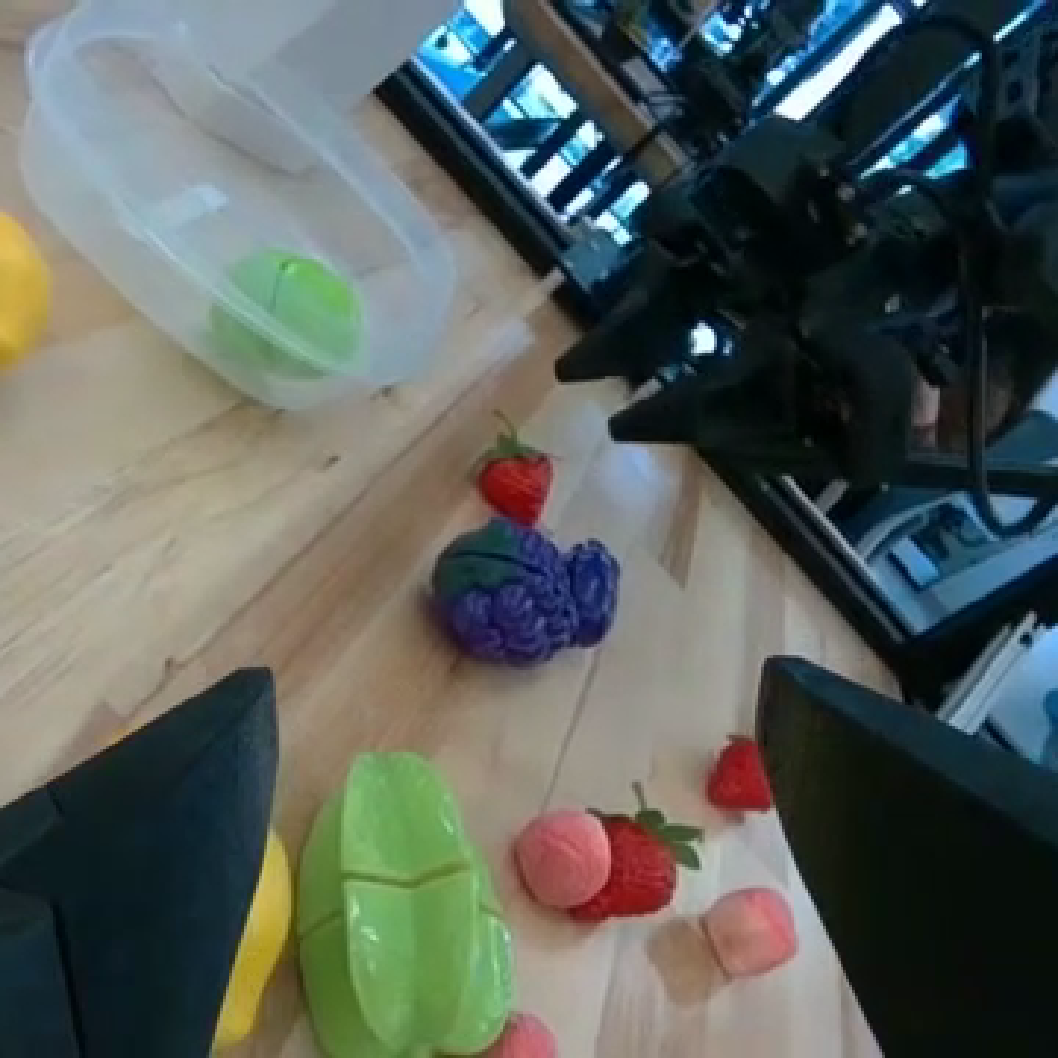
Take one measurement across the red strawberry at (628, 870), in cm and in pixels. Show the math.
Actual span ≈ 4.1 cm
Opposite edges: (590, 922), (665, 821)
Span in the image = sqrt((665 - 590)^2 + (922 - 821)^2) = 126 px
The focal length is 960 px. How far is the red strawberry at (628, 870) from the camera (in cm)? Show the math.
Depth = focal length * actual span / span in the image = 960 * 4.1 / 126 = 31.2 cm
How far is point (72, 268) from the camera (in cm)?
32.0
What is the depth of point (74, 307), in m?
0.310
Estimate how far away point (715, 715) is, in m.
0.480
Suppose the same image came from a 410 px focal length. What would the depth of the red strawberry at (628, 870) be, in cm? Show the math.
Depth = focal length * actual span / span in the image = 410 * 4.1 / 126 = 13.3 cm
